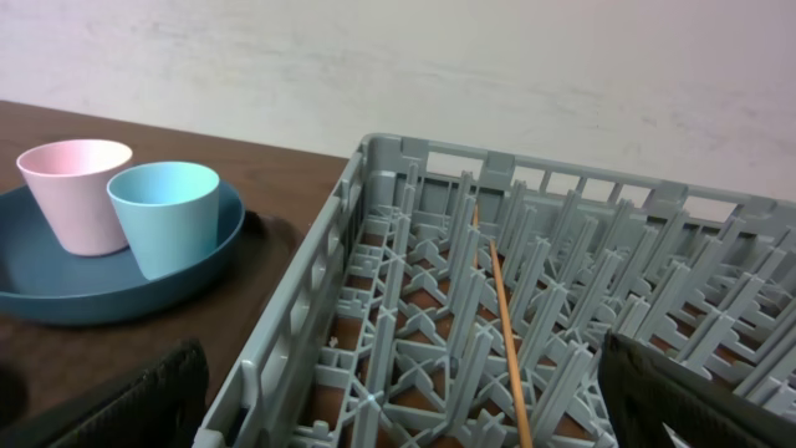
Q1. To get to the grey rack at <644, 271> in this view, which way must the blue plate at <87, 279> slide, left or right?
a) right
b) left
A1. a

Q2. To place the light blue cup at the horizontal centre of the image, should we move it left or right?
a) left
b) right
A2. b

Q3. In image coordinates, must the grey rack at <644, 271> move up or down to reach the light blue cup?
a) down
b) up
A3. b

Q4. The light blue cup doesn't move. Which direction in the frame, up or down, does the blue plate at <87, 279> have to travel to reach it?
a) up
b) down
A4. a

